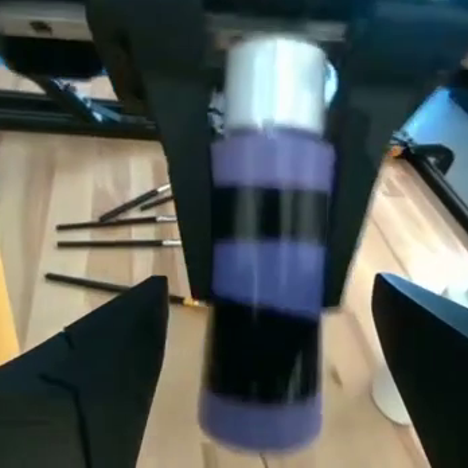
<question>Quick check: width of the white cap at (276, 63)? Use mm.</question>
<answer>24 millimetres.</answer>
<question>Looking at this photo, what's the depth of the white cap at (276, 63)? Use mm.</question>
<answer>104 millimetres.</answer>
